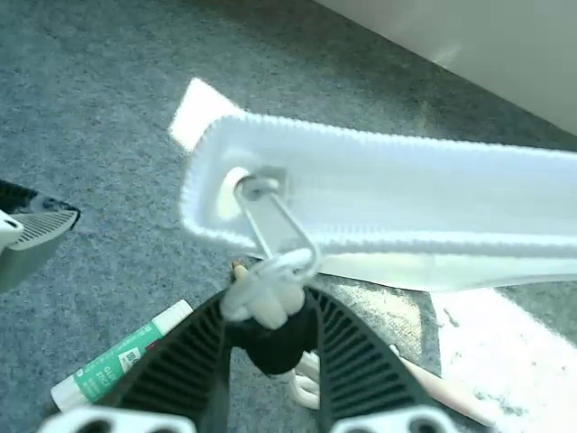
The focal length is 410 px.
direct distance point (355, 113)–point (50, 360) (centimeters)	31.7
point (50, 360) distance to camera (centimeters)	23.3
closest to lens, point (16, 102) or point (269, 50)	point (16, 102)
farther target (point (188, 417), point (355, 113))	point (355, 113)
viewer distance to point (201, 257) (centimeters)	28.3
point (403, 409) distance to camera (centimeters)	7.8
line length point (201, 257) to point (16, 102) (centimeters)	24.2
